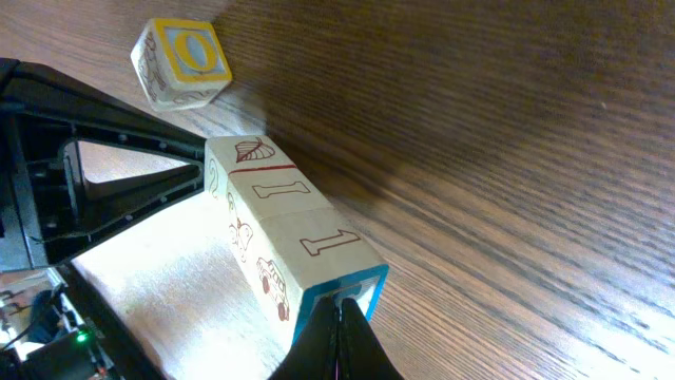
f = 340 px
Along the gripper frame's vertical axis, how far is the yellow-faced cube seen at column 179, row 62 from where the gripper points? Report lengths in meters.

Up: 0.059m.

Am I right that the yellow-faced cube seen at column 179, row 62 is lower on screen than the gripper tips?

No.

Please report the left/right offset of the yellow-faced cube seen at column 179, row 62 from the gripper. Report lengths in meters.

Left: 0.068m.

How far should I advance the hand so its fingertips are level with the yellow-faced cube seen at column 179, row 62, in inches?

3.4in.

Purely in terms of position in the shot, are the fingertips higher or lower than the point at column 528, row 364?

Higher.

